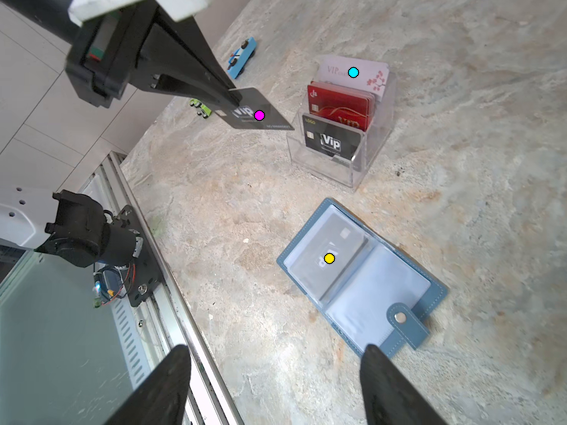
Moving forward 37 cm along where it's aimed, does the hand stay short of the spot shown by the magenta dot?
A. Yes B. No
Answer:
B. No
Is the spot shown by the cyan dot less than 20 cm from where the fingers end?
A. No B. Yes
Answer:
A. No
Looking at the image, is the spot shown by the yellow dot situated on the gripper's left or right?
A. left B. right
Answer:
B. right
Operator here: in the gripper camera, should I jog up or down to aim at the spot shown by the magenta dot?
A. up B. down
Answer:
A. up
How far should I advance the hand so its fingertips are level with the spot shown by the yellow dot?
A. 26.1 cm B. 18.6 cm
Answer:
B. 18.6 cm
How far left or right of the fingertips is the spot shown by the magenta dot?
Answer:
0.7 cm left
